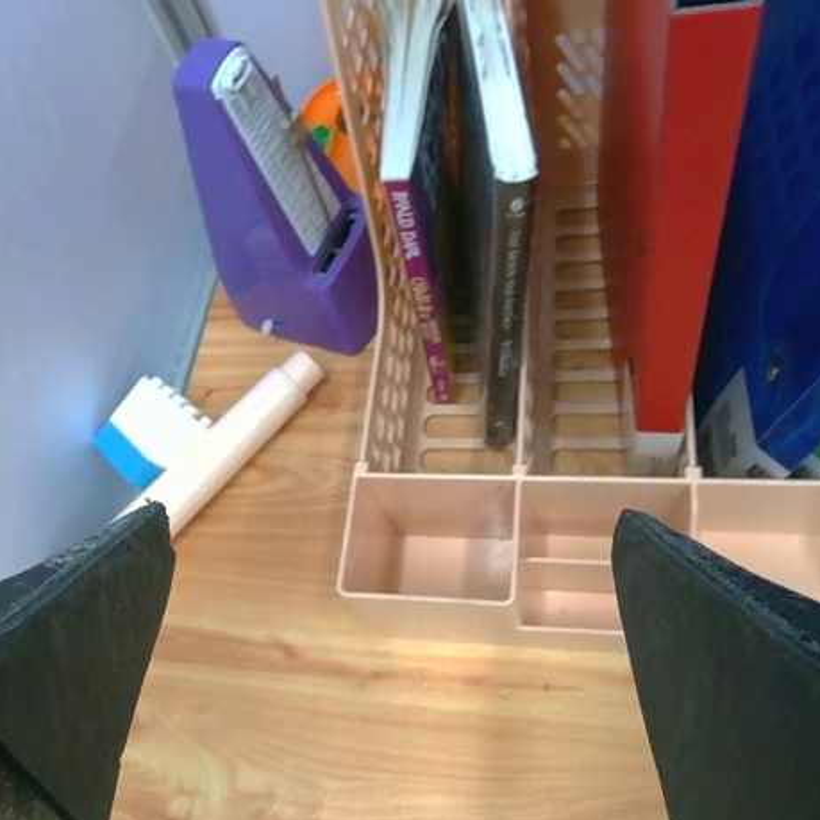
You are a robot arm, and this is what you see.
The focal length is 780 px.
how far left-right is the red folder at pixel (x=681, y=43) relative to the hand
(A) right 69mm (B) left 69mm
(A) right 69mm
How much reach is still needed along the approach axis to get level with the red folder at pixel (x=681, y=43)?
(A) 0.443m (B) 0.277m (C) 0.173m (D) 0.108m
(D) 0.108m
